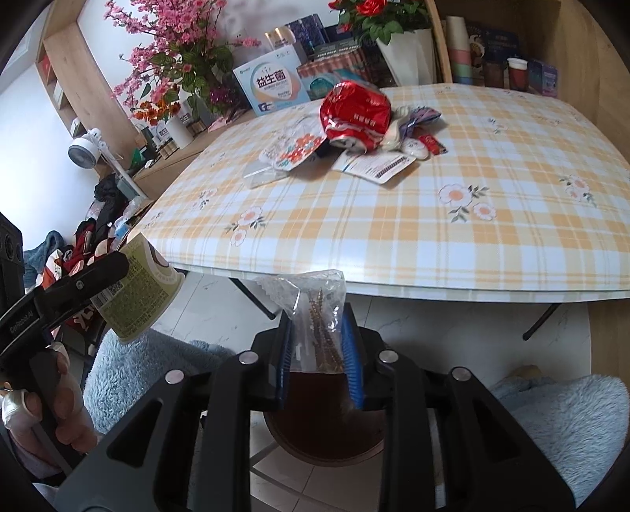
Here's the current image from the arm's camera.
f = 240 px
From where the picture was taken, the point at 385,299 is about 0.705 metres away.
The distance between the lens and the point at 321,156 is 0.368 metres.
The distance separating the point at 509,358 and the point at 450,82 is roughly 0.752 metres.
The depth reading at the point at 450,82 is 0.454 metres.
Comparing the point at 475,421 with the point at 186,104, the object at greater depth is the point at 186,104.
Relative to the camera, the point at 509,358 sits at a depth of 0.445 metres.
